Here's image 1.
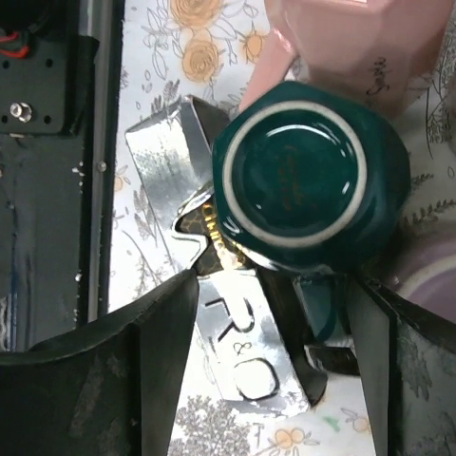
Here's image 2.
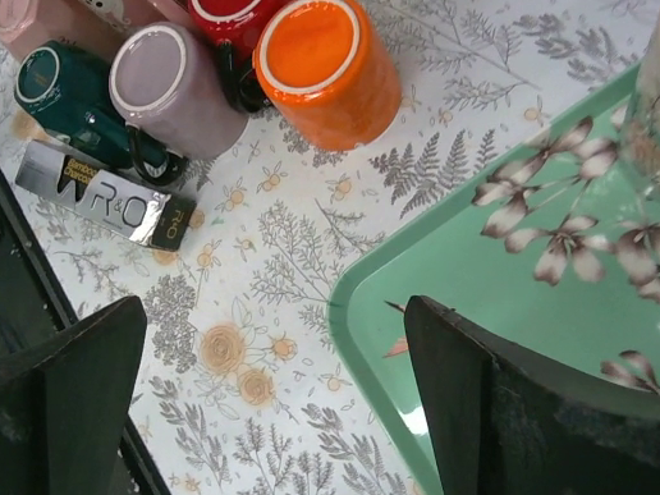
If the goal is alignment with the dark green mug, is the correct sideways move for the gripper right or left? left
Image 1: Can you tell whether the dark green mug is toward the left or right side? right
